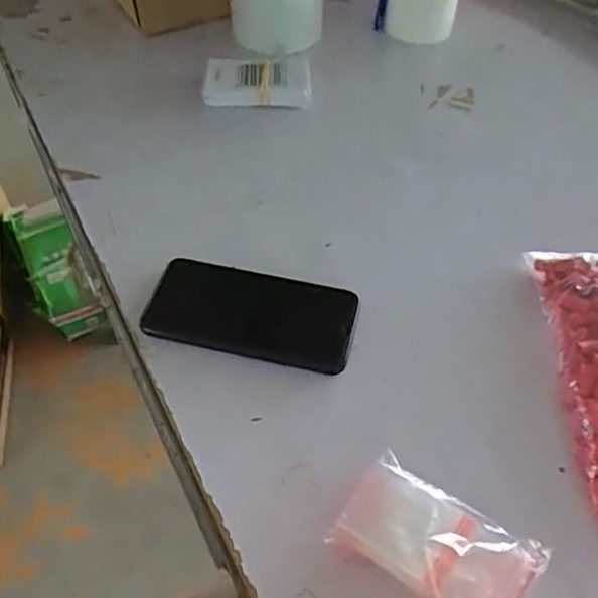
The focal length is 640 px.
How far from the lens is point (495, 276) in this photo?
2.105 feet

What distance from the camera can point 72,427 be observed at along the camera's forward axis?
4.141 ft

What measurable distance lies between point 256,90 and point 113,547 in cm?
84.3

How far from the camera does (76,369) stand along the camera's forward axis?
137.4 cm

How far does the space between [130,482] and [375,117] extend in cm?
84.2

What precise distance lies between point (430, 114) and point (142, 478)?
0.85m

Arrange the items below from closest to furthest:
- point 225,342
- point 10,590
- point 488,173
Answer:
point 225,342 → point 488,173 → point 10,590

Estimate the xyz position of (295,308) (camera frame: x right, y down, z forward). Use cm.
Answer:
(-0.3, 0.7, 49.6)

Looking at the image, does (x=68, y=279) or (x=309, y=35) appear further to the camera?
(x=68, y=279)

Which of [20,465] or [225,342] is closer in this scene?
[225,342]

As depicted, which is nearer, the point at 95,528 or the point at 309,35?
the point at 309,35

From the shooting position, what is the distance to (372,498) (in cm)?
39.7

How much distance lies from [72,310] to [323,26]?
0.84 metres

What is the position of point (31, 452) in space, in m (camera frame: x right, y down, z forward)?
(-0.520, 0.299, 1.246)

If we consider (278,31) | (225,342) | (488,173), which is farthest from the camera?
(278,31)

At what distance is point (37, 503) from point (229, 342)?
35.66 inches

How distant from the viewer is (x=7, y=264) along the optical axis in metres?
1.39

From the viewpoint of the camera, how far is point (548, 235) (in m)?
0.66

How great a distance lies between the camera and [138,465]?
121.8 cm

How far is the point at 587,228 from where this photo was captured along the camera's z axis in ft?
2.17

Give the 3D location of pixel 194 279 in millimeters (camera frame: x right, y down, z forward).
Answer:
(-84, -16, 515)

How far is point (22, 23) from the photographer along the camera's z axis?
34.56 inches

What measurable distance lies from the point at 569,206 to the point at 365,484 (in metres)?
0.41
